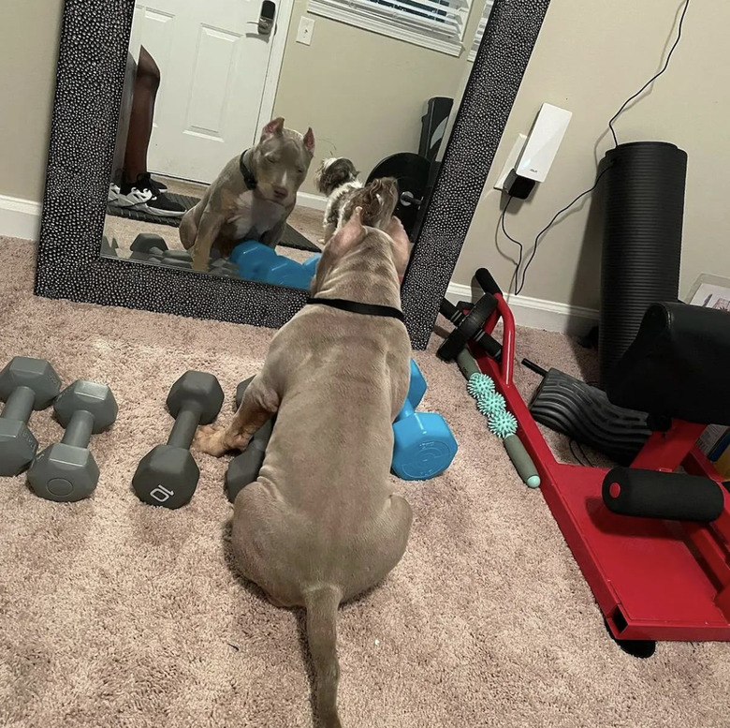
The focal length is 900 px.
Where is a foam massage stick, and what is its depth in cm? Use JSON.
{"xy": [498, 417], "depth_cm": 177.1}
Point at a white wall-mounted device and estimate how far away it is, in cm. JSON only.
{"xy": [535, 153], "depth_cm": 195.4}
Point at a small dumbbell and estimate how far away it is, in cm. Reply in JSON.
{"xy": [176, 456], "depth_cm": 138.5}
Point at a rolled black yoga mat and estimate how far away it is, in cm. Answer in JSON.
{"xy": [639, 239], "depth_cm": 192.7}
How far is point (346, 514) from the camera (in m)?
1.25
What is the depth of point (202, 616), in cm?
129.6
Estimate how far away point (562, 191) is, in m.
2.05
